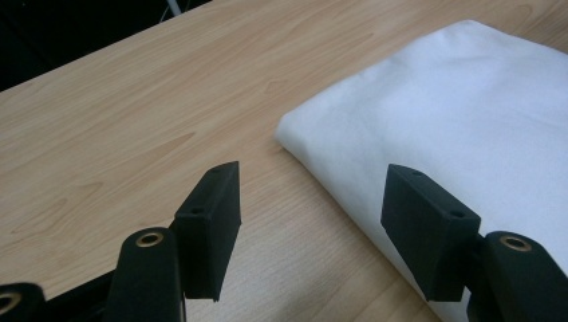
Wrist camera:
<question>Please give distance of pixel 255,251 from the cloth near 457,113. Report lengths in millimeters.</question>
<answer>125 mm</answer>
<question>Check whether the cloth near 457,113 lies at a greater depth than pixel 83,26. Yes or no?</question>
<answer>no</answer>
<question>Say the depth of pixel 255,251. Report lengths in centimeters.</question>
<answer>16 cm</answer>
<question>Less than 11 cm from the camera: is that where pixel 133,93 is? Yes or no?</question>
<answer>no</answer>
